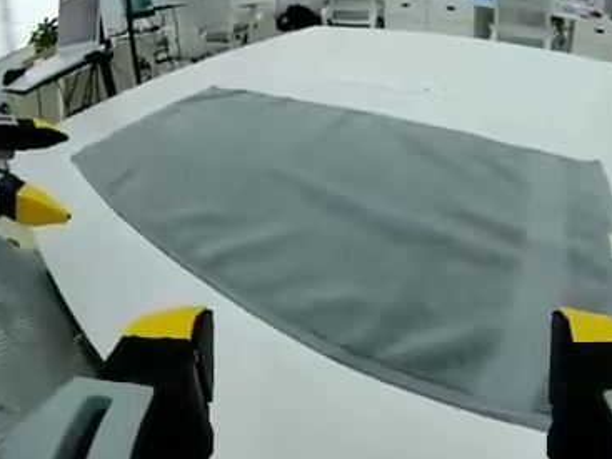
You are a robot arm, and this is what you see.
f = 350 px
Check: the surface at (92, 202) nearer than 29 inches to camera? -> Yes
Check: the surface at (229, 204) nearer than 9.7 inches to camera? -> No
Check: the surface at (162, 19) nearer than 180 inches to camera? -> Yes
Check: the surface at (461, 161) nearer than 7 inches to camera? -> No
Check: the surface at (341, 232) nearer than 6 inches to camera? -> No
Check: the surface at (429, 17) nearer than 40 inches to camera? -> No
